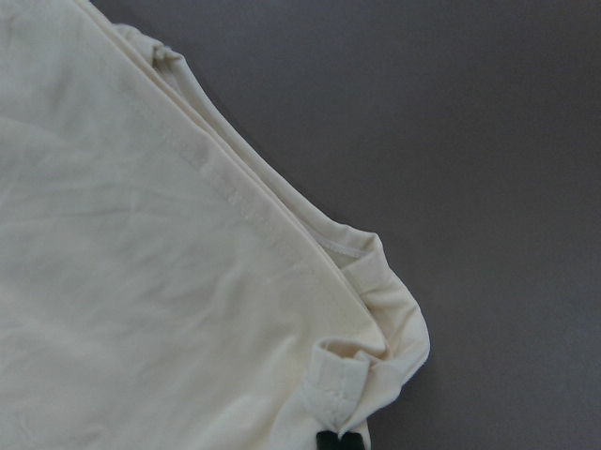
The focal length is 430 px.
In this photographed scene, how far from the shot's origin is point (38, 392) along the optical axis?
264 millimetres

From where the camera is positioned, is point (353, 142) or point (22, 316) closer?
point (353, 142)

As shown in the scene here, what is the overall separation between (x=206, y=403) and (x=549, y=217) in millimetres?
224

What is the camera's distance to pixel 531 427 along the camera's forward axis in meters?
0.25

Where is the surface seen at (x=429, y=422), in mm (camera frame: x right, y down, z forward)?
(75, 117, 255)

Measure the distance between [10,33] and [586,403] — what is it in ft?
1.30

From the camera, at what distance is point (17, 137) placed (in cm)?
25.9

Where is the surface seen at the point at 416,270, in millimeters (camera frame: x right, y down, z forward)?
(65, 27, 248)

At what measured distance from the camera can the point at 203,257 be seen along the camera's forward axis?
0.855 feet

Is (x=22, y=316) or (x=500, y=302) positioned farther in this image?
(x=22, y=316)

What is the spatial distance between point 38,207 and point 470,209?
10.09 inches

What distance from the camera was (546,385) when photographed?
24.7cm

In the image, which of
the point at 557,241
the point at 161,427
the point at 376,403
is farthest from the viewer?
the point at 161,427

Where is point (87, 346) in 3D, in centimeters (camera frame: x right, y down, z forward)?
(-13.1, 7.6, 26.6)

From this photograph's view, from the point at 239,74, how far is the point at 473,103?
0.13 m

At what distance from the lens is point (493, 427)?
252 millimetres

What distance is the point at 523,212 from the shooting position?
0.24 m

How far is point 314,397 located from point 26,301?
0.20 metres

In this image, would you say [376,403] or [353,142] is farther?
[353,142]

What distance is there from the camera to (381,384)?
7.34 inches

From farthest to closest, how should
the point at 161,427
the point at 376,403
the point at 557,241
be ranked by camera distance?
the point at 161,427
the point at 557,241
the point at 376,403

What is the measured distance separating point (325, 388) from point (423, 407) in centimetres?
10.8

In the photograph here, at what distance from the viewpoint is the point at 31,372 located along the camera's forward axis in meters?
0.27
